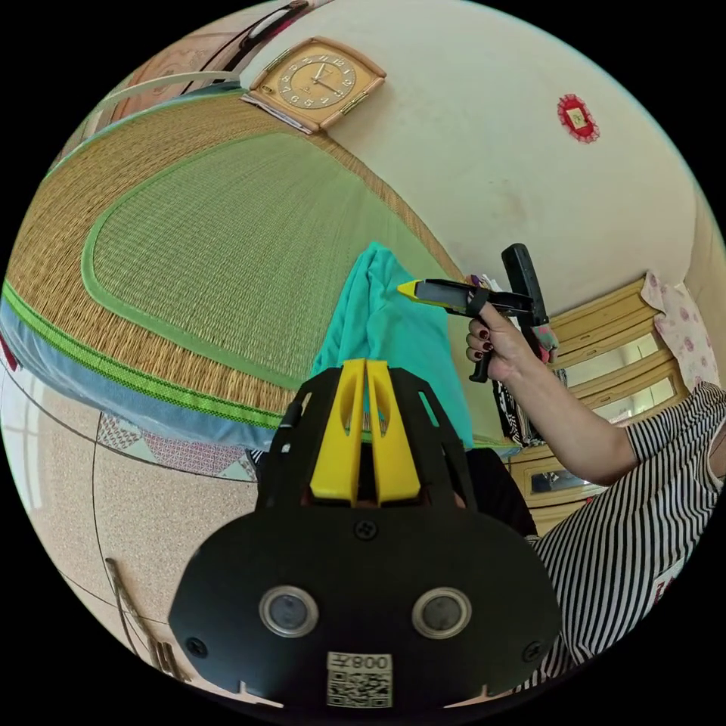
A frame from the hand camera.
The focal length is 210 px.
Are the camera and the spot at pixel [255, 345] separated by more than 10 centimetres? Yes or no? yes
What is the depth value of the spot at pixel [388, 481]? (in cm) 6.4 centimetres
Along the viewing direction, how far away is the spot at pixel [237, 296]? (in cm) 20.9 centimetres
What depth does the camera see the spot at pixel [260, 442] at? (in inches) 8.8 inches
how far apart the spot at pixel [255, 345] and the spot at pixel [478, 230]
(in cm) 129.4 centimetres
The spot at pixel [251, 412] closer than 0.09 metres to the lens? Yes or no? no
